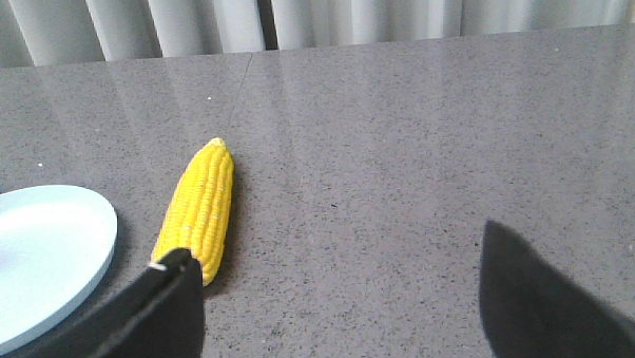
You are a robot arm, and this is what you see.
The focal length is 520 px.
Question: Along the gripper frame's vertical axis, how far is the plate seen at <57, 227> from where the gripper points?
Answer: down 165 mm

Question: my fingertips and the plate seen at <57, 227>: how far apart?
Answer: 428 mm

